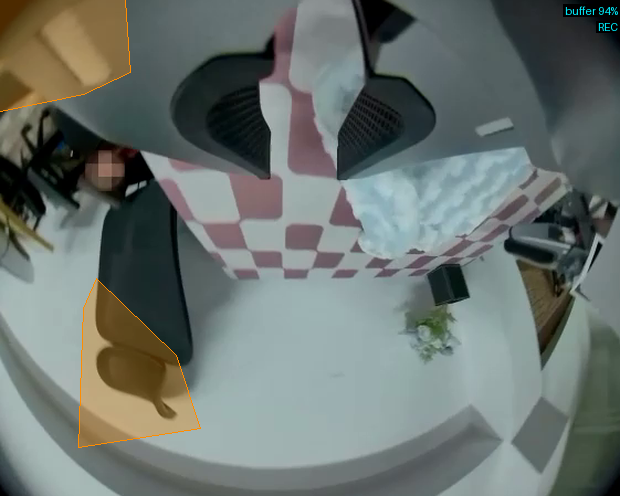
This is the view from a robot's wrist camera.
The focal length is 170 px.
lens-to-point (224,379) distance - 361 millimeters.
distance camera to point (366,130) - 81 millimeters.
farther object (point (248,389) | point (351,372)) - Point (351,372).
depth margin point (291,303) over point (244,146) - 418 millimeters.
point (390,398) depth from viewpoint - 373 millimeters.
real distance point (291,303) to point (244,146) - 477 millimeters.
